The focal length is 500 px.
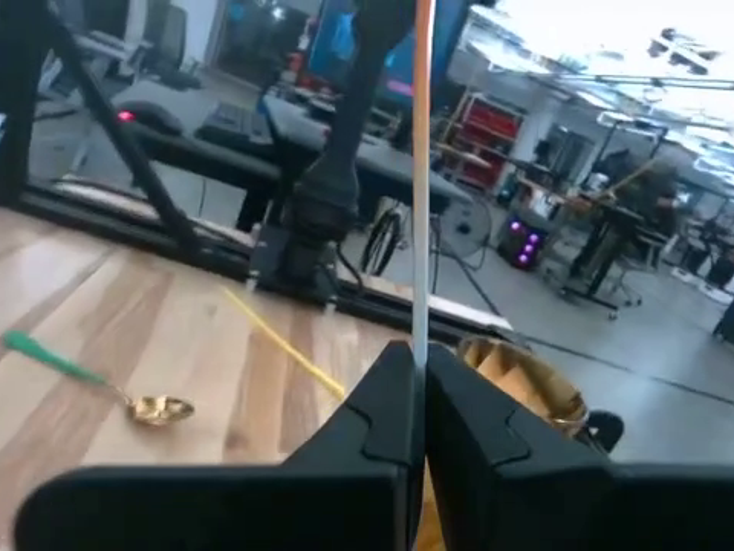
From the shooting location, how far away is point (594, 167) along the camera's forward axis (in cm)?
516.8

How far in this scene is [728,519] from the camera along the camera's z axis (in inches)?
1.42

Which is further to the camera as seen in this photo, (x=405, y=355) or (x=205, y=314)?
(x=205, y=314)

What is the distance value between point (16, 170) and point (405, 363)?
2.158 feet

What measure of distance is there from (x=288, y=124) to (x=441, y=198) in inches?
14.82

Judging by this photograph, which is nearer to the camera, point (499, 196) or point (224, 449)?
point (224, 449)

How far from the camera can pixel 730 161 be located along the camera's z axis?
16.838ft

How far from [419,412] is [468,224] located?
5271mm

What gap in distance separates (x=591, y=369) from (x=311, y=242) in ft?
11.842

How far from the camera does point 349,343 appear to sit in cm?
62.4

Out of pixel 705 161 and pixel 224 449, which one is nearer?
pixel 224 449

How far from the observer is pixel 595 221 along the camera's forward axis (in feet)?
16.996

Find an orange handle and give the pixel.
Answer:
[418, 216]

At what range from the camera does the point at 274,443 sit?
1.372 ft

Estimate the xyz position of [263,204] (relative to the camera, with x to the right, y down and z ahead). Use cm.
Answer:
(-21.7, -15.0, 105.1)

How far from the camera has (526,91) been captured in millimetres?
5005

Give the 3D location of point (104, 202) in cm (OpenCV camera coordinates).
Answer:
(-35.2, -9.8, 66.8)

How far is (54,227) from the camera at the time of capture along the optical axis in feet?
1.997
